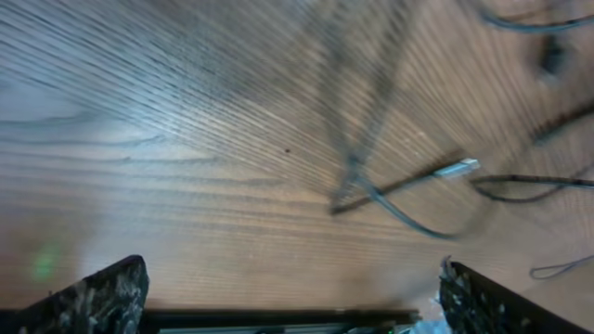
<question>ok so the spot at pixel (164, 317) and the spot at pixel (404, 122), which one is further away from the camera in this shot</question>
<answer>spot at pixel (164, 317)</answer>
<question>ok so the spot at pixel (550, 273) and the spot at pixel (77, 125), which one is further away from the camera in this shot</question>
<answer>spot at pixel (550, 273)</answer>
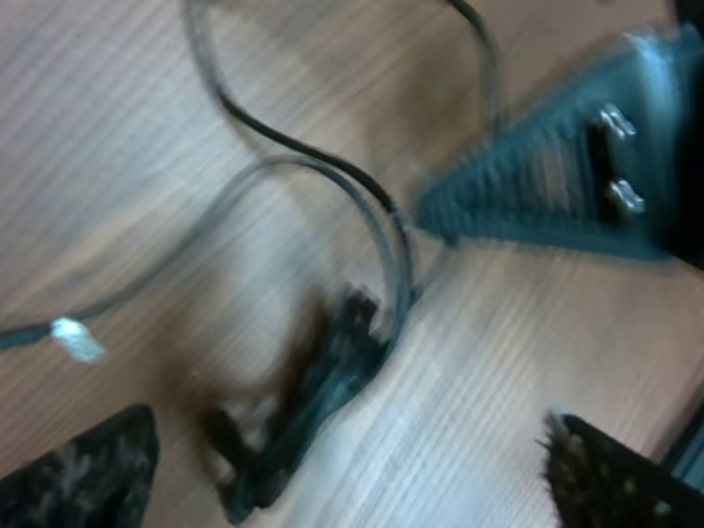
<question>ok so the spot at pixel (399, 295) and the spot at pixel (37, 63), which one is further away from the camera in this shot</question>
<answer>spot at pixel (399, 295)</answer>
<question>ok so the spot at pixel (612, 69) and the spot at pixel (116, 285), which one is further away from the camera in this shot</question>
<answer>spot at pixel (116, 285)</answer>
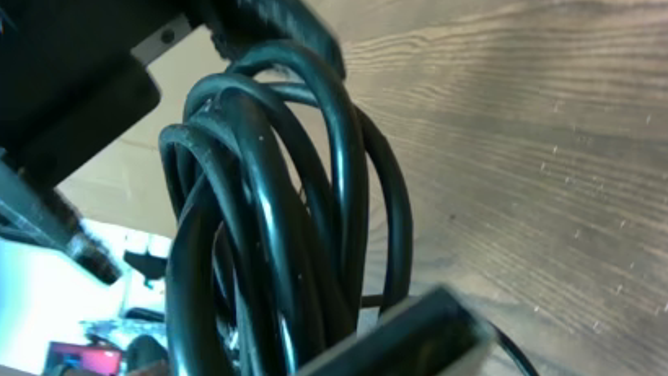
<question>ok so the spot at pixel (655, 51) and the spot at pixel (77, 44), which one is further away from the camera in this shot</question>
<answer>spot at pixel (655, 51)</answer>
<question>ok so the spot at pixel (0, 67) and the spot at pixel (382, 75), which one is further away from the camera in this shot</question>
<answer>spot at pixel (382, 75)</answer>
